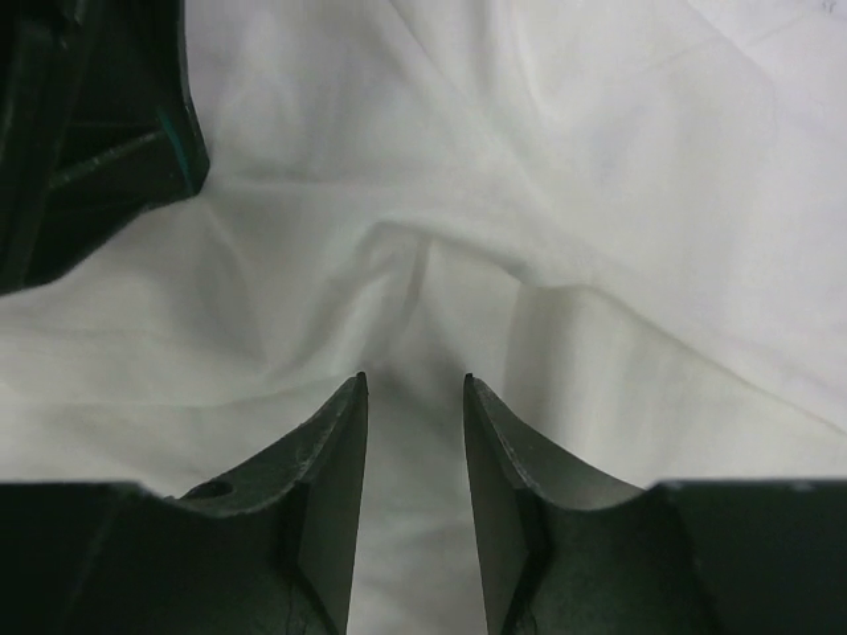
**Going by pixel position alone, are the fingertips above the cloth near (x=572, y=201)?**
no

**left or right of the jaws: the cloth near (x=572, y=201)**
right

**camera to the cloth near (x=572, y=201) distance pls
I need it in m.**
0.163

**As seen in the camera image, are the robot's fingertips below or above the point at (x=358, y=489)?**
above

